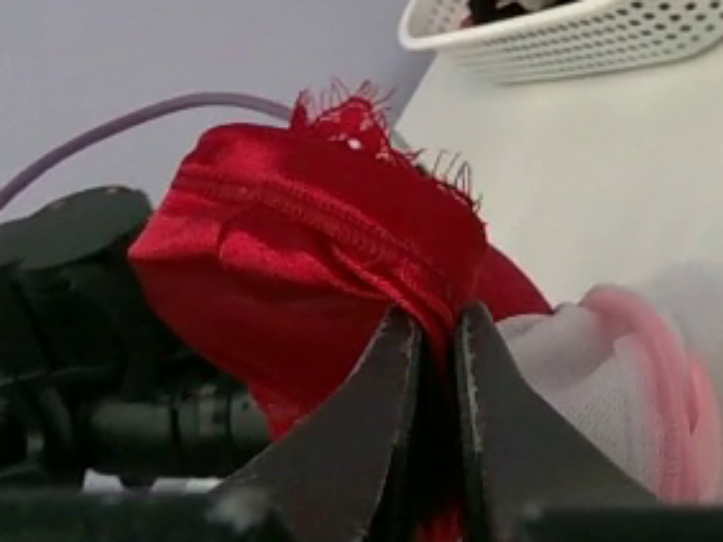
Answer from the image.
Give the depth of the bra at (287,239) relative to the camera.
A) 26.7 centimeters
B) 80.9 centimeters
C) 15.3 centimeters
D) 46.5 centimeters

C)

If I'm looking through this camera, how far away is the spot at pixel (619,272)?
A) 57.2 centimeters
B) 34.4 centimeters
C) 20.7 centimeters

A)

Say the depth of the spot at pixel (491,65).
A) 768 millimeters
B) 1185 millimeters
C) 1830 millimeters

A)

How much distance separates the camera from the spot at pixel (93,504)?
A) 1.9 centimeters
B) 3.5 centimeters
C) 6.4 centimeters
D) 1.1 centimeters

B)

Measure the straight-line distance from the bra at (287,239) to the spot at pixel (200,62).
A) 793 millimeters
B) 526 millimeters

A)

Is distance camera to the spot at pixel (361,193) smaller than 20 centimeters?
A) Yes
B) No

A)

